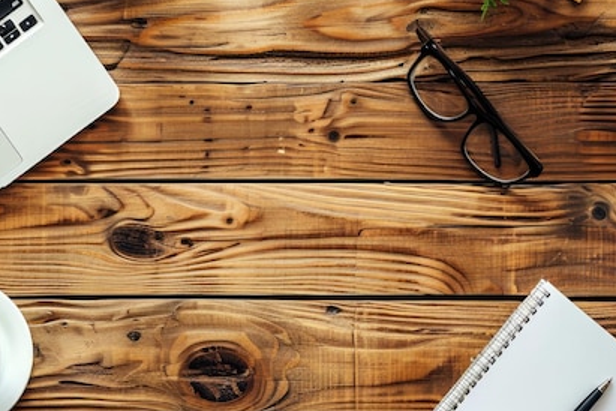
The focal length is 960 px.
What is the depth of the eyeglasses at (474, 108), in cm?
111.7
